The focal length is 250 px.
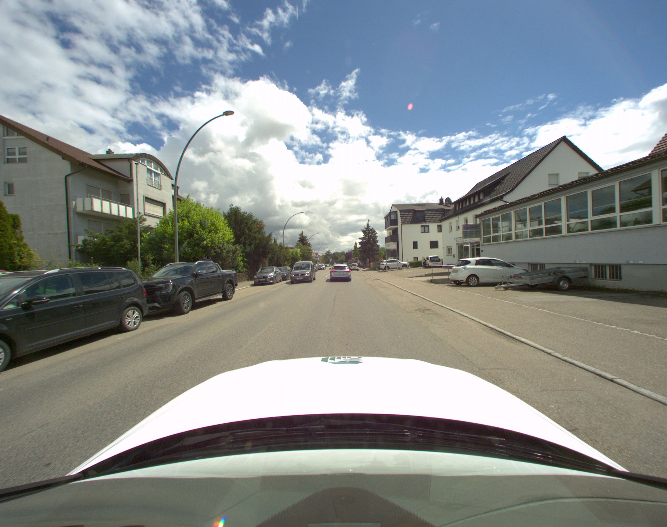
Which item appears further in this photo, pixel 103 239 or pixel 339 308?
pixel 103 239

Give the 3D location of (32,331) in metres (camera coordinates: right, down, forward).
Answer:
(-5.32, 1.20, 4.34)

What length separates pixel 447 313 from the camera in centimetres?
732

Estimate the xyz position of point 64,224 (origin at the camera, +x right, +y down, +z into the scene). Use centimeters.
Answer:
(-2008, -274, 1830)

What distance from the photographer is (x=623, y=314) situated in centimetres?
575

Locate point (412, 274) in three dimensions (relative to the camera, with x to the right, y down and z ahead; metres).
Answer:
(7.16, 1.22, 24.07)

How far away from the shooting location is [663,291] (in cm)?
844

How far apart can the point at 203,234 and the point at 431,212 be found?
125 feet

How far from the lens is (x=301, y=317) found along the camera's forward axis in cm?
710

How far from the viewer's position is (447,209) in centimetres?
4463

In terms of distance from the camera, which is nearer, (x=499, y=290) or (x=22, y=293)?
(x=22, y=293)

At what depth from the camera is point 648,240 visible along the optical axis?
8752 millimetres

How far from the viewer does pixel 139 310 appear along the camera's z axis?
262 inches

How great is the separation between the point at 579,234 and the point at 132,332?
16950 millimetres

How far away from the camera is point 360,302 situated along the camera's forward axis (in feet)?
31.6

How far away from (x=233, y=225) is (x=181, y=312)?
59.2 feet

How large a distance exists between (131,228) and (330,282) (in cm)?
1522

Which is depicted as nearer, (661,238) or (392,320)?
(392,320)

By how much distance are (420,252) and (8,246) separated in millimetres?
44403

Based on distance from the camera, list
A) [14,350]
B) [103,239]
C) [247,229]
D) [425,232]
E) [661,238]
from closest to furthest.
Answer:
1. [14,350]
2. [661,238]
3. [103,239]
4. [247,229]
5. [425,232]

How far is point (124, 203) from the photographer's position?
878 inches

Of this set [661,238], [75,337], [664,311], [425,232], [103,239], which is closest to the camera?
[75,337]

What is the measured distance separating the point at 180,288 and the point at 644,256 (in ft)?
53.1
